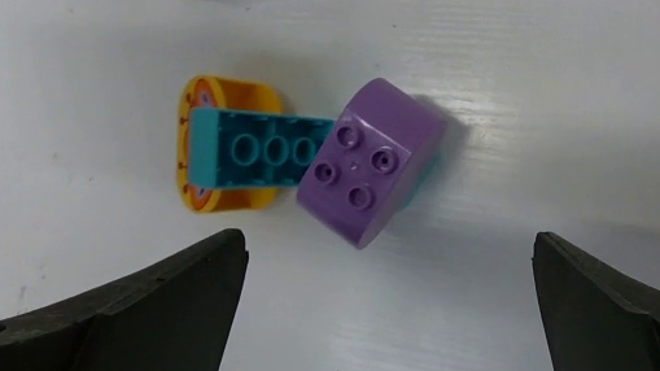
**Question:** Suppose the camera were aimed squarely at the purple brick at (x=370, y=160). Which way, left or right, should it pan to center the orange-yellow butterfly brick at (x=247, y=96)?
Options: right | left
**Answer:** left

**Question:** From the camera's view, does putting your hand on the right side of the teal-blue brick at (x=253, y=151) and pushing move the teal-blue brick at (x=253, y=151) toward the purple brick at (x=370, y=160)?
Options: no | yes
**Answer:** no

